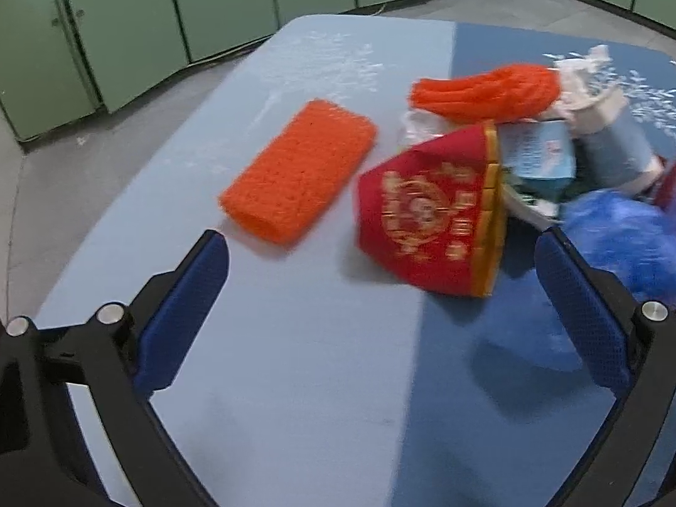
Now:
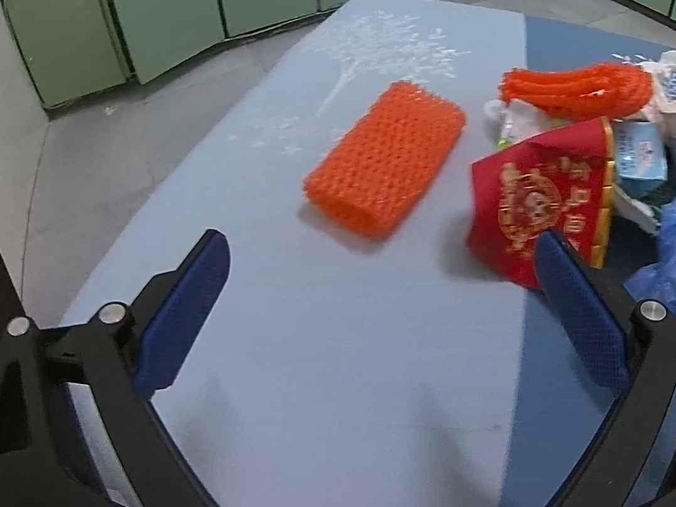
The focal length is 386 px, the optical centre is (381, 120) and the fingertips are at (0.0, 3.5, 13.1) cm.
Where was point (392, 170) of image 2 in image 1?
[294, 184]
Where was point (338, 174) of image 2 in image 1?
[246, 190]
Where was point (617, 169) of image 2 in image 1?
[514, 170]
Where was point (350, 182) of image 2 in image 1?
[256, 197]
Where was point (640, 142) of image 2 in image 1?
[546, 141]
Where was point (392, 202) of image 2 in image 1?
[293, 213]
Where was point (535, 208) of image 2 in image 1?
[422, 213]
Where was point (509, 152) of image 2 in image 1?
[396, 161]
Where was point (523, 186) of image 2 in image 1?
[408, 193]
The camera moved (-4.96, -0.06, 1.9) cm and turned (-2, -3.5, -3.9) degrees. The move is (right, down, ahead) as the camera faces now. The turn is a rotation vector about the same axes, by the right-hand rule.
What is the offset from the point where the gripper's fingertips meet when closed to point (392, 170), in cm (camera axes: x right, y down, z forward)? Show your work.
Same point in image 1: (294, 184)
Lens distortion: small
Without the rotation = (294, 184) rotated by (2, 3.5, 3.9) degrees = (315, 164)
Shift in x = 315 - 392 = -77 px
Pixels from centre = 315 - 381 = -66 px
Depth = (focal length * move right - pixels from centre * move ahead) / shift = (386 * (-4.96) - (-66) * 1.9) / (-77) = (-1914.56 - (-125.4)) / (-77) = -1789.16 / (-77) = 23.2 cm
Right of the camera = (x - centre x) * depth / focal length = (392 - 381) * 23.2 / 386 = 0.7 cm
Down from the camera = (y - centre y) * depth / focal length = (170 - 120) * 23.2 / 386 = 3.0 cm
Offset = (right, down, depth) - fingertips = (0.7, 3.0, 23.2) - (0.0, 3.5, 13.1) = (0.7, -0.5, 10.1) cm
Would the fingertips close on that exact spot? no
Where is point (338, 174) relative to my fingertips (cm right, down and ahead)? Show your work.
Same point in image 1: (246, 190)
Lens distortion: too large to triangulate
Depth ~ 22.6 cm
Right of the camera = (x - centre x) * depth / focal length = (338 - 381) * 22.6 / 386 = -2.5 cm
Down from the camera = (y - centre y) * depth / focal length = (174 - 120) * 22.6 / 386 = 3.2 cm
Offset = (right, down, depth) - fingertips = (-2.5, 3.2, 22.6) - (0.0, 3.5, 13.1) = (-2.5, -0.3, 9.5) cm
Would the fingertips close on that exact spot? no
